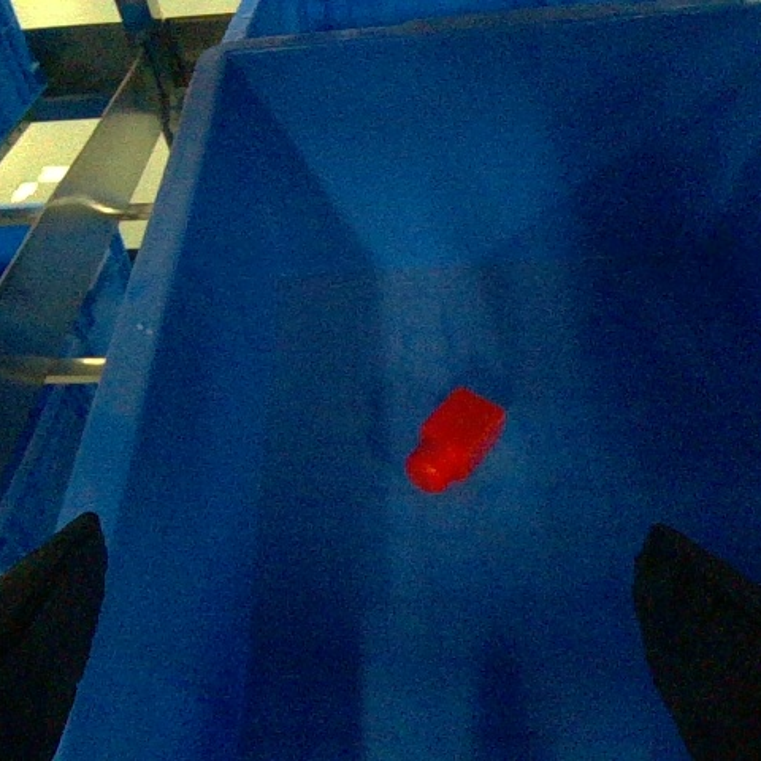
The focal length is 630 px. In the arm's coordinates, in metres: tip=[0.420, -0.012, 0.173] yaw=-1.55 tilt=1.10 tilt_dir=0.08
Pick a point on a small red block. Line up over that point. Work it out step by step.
Small red block: at (454, 439)
Where the gripper would land: (382, 709)
Offset right in the image ≈ 0.045 m
Offset up in the image ≈ 0.130 m
Image right, in the arm's axes = (cos(yaw), sin(yaw)) = (cos(-1.55), sin(-1.55)) = (0.021, -1.000)
Image up, in the arm's axes = (-sin(yaw), cos(yaw)) = (1.000, 0.021)
Move = offset right * image right + offset up * image up = 0.045 * (0.021, -1.000) + 0.130 * (1.000, 0.021) = (0.131, -0.042) m
Target = tip + move = (0.420, -0.012) + (0.131, -0.042) = (0.551, -0.054) m
Distance to move = sqrt(0.131^2 + (-0.042)^2) = 0.138 m
Lined up before the move (within 0.02 m)? 0.138 >= 0.02, so no
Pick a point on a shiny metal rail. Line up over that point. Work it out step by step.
Shiny metal rail: at (0, 398)
Where the gripper would land: (382, 709)
Offset right in the image ≈ -0.267 m
Offset up in the image ≈ 0.204 m
Image right, in the arm's axes = (cos(yaw), sin(yaw)) = (cos(-1.55), sin(-1.55)) = (0.021, -1.000)
Image up, in the arm's axes = (-sin(yaw), cos(yaw)) = (1.000, 0.021)
Move = offset right * image right + offset up * image up = -0.267 * (0.021, -1.000) + 0.204 * (1.000, 0.021) = (0.198, 0.271) m
Target = tip + move = (0.420, -0.012) + (0.198, 0.271) = (0.618, 0.259) m
Distance to move = sqrt(0.198^2 + 0.271^2) = 0.336 m
Lined up before the move (within 0.02 m)? 0.336 >= 0.02, so no
